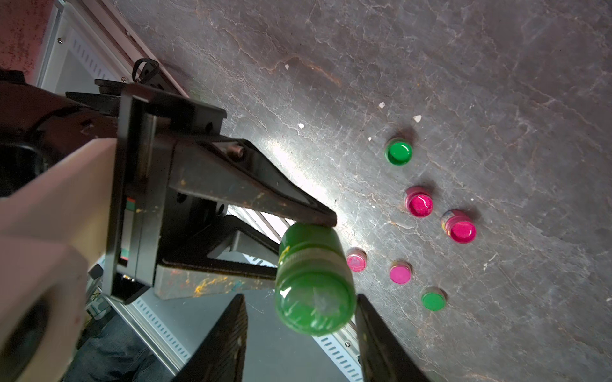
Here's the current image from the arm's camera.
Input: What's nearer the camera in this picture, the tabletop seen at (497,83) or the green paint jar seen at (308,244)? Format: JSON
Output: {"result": "green paint jar"}
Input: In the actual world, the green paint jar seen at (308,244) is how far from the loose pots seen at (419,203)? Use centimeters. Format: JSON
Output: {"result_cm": 24.3}
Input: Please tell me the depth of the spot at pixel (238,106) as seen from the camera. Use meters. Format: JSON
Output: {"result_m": 0.345}
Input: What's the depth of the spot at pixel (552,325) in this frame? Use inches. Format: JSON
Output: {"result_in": 11.8}
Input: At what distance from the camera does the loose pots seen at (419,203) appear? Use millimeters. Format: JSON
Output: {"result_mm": 284}
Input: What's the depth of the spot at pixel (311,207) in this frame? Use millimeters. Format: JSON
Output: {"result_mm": 112}
